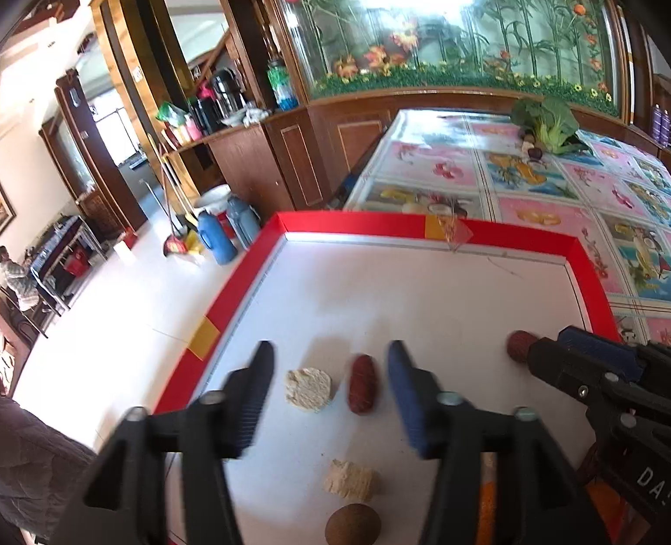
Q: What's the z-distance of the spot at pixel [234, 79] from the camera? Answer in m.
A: 1.185 m
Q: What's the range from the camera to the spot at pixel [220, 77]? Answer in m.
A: 1.136 m
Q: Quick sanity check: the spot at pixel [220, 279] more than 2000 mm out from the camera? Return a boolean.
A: false
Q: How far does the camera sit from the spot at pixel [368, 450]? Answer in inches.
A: 4.1 in
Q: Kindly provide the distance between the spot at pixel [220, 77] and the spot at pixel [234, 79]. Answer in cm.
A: 8.6 cm
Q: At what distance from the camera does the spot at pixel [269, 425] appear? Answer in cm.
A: 11.9 cm
